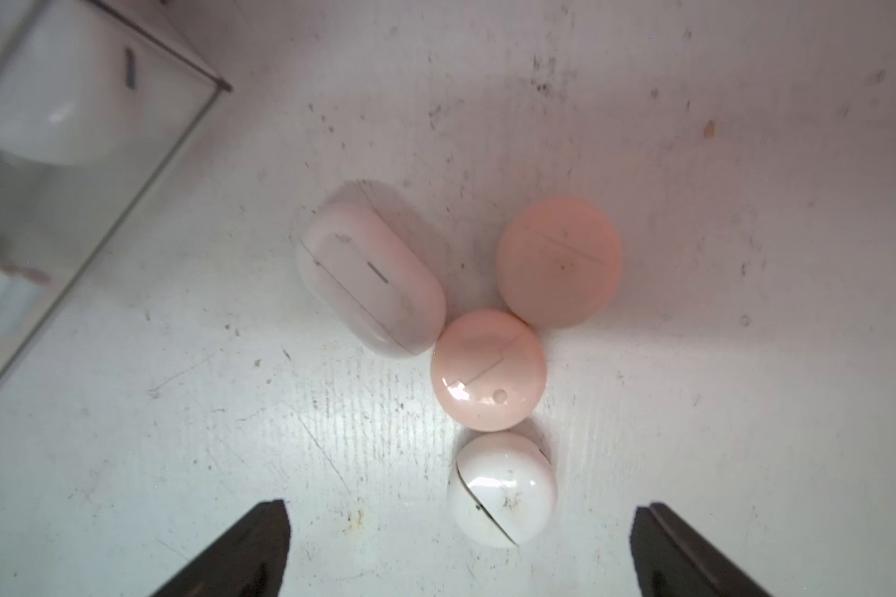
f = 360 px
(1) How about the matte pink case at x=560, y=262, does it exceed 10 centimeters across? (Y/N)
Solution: N
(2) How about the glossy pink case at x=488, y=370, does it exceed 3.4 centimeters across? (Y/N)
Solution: Y
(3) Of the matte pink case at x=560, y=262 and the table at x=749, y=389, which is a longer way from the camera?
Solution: The table
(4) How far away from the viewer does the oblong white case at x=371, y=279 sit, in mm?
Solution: About 137 millimeters
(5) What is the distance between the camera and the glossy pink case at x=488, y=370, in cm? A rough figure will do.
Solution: About 15 centimeters
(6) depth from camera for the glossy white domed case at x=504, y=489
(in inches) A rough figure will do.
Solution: About 6 inches
